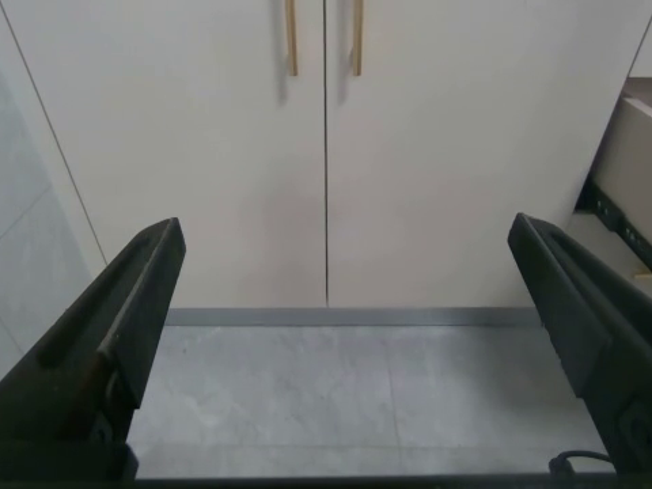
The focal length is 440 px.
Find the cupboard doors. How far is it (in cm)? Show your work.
Pixel: (223, 150)
Opposite edges: (63, 153), (323, 153)
Size in pixels = 323 - 63 = 260 px
Physical size: about 40.1 cm
Depth = focal length * physical size / size in pixels = 440 * 40.1 / 260 = 67.9 cm
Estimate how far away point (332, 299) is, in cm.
88.5
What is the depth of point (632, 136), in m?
0.61
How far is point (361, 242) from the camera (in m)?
0.79
